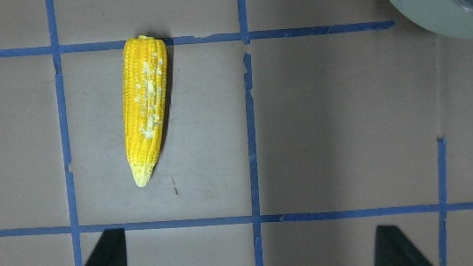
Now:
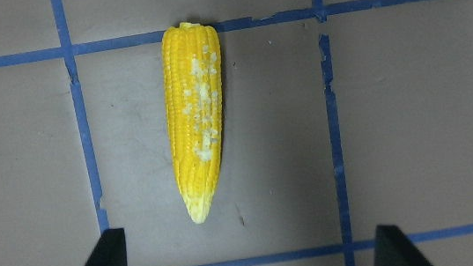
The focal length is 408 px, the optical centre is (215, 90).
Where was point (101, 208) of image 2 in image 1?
[69, 171]
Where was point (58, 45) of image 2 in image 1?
[49, 44]
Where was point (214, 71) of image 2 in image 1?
[160, 72]
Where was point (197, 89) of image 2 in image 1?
[146, 84]
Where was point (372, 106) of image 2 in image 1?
[280, 110]
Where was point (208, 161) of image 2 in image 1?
[150, 139]
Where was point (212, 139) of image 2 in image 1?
[155, 123]
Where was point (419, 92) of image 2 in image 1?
[317, 103]
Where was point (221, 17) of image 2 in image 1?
[172, 34]
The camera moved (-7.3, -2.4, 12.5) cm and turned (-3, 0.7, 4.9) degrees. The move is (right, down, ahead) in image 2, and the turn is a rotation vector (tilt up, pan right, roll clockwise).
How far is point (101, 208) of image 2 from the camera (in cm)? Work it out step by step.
Match in image 1: (69, 171)
Lens distortion: small
Corrected for the turn = (69, 171) rotated by (3, -0.7, -4.9) degrees = (71, 162)
Disparity in y = 162 − 208 = -46 px
Pixels from centre = 162 − 90 = 72 px
Depth = (focal length × move down − pixels from centre × move ahead) / disparity = (408 × (-2.4) − 72 × 12.5) / (-46) = (-979.2 − 900) / (-46) = -1879.2 / (-46) = 40.9 cm
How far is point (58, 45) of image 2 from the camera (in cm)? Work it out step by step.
Match in image 1: (49, 44)
Lens distortion: small
Corrected for the turn = (49, 44) rotated by (3, -0.7, -4.9) degrees = (38, 37)
Disparity in x = 38 − 58 = -20 px
Pixels from centre = 38 − 215 = -177 px
Depth = (focal length × move right − pixels from centre × move ahead) / disparity = (408 × (-7.3) − (-177) × 12.5) / (-20) = (-2978.4 − (-2212.5)) / (-20) = -765.9 / (-20) = 38.3 cm
